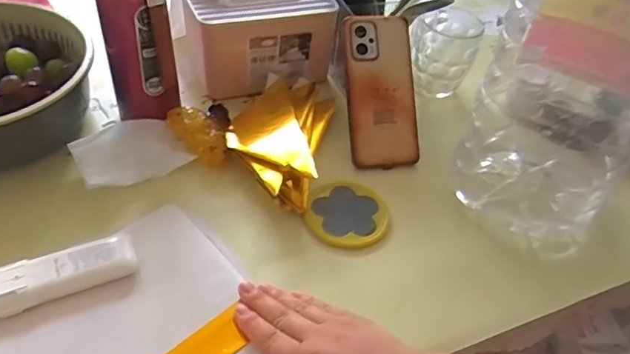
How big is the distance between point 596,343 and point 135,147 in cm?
72.3

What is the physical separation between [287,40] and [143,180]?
0.762 feet

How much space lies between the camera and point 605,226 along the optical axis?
51.6 centimetres

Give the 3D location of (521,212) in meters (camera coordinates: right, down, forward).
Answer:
(0.205, 0.036, 0.512)

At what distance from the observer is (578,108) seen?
0.565 meters

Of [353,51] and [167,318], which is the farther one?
[353,51]

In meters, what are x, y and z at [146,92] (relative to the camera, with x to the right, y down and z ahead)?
(-0.176, -0.088, 0.548)

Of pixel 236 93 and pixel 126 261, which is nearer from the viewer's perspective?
pixel 126 261

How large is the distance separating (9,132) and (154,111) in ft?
0.453

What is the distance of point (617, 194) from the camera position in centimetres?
53.8

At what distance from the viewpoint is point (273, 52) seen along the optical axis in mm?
607

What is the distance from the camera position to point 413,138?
1.862 feet

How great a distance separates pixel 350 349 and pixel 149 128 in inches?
12.73

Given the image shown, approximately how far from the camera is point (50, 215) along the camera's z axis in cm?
48.2

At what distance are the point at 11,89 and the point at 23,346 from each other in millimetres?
296

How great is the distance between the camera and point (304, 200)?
51.3 centimetres

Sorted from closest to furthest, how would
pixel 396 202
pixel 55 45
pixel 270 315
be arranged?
pixel 270 315
pixel 396 202
pixel 55 45

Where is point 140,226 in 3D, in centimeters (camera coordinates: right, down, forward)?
(-16.0, 4.5, 47.5)

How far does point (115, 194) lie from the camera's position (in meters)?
0.500

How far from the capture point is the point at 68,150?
1.706 ft

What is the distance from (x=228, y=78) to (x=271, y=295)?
0.957 ft

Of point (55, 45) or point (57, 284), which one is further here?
point (55, 45)

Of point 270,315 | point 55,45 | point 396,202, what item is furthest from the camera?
point 55,45
